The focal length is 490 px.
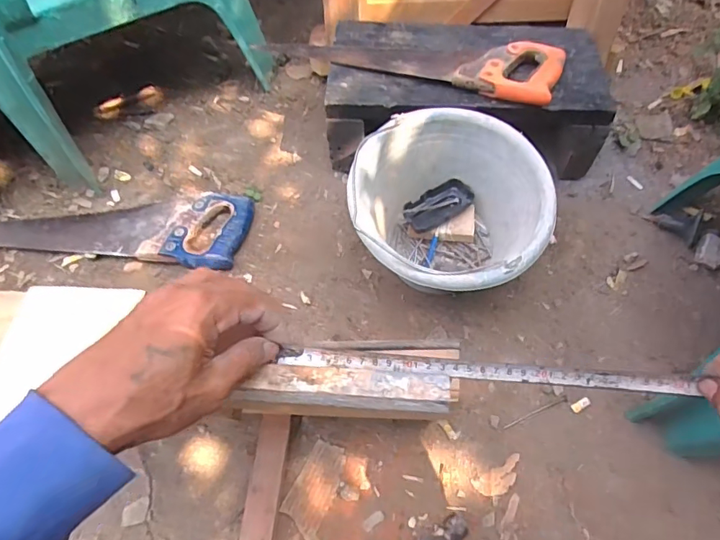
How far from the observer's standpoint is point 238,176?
32.00 inches

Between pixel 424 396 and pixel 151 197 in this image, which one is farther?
pixel 151 197

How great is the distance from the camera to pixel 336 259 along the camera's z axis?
0.74 m

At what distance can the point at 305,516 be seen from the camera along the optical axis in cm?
59.4

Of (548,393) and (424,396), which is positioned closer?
(424,396)

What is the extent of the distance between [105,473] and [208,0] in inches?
26.93

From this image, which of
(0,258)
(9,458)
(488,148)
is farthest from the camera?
(0,258)

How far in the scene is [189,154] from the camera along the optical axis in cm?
83.7

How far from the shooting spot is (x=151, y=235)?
75.7 centimetres

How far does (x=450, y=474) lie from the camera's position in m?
0.61

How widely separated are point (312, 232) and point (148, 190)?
277mm

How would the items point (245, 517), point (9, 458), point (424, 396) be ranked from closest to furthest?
point (9, 458) < point (424, 396) < point (245, 517)

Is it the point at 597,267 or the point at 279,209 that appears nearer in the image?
the point at 597,267

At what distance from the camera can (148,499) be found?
0.61 metres

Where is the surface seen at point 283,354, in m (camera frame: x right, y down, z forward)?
(-0.056, 0.063, 0.371)

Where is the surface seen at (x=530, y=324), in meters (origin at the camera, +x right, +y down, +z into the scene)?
(0.244, 0.079, 0.679)

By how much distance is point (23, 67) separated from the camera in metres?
0.64

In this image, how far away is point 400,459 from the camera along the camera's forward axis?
2.033ft

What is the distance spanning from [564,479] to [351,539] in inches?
10.70

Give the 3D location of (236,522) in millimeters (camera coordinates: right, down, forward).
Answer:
(-146, 302, 598)

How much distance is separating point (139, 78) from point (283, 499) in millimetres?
759

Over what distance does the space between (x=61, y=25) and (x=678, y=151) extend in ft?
3.04

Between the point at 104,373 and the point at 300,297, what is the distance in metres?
0.45
